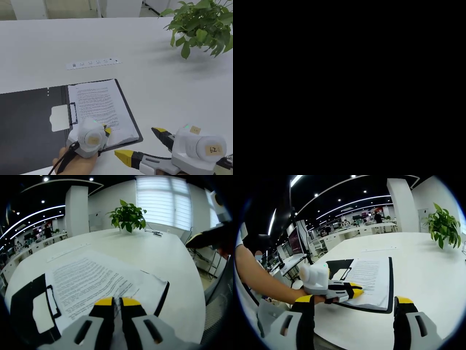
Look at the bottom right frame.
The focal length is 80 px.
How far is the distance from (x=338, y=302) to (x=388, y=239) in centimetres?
72.8

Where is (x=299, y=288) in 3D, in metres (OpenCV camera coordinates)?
(-0.333, 0.151, 0.382)

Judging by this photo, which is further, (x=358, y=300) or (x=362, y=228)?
(x=362, y=228)

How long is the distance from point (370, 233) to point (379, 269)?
2147 millimetres

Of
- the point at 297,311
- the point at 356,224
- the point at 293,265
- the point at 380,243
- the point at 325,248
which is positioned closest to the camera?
the point at 297,311

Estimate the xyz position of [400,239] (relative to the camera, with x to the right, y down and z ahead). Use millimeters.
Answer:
(465, -239, 611)

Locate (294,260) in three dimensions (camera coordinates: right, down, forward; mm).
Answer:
(-481, -30, 504)

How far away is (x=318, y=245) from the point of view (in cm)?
309.4

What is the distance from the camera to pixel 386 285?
0.796 feet

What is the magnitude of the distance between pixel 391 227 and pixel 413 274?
4.778 metres

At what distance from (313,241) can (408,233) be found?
3462mm

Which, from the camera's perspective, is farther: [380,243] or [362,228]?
[362,228]

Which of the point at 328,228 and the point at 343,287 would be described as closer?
the point at 343,287

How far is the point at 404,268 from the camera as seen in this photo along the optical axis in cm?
29.3

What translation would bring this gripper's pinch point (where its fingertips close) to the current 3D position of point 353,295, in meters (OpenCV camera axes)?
(0.000, 0.032, 0.094)

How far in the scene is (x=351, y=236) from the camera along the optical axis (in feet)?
11.772

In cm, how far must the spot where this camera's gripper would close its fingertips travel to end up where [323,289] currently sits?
8.1

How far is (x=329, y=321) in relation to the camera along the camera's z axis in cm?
18.8

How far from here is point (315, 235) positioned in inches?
199.90

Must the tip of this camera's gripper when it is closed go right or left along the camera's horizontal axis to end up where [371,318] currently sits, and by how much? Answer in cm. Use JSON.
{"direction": "right", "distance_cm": 4.7}

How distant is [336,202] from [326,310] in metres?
5.389

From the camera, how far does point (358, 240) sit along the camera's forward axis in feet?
3.076

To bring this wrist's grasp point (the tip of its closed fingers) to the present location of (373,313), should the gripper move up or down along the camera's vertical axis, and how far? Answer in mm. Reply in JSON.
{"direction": "down", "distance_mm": 77}

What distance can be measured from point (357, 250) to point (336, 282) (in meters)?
0.441

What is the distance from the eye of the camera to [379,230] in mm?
4131

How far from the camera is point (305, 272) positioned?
0.139 meters

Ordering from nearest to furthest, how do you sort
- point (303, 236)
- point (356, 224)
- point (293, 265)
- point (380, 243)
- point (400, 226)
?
point (293, 265)
point (380, 243)
point (400, 226)
point (303, 236)
point (356, 224)
